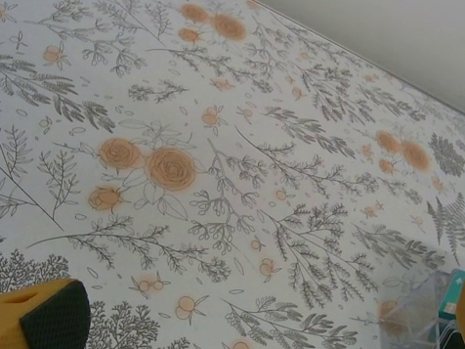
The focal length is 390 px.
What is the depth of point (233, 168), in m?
0.335
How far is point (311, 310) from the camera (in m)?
0.294
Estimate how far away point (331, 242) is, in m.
0.337
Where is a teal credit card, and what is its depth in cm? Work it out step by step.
Location: (444, 309)
Edge pixels: (445, 317), (462, 270)
Size in the image = √((462 − 445)² + (317 − 270)²) = 50 px
Actual size ≈ 3.7 cm
Distance = focal length × actual size ÷ size in the image = 390 × 3.7 ÷ 50 = 28.9 cm
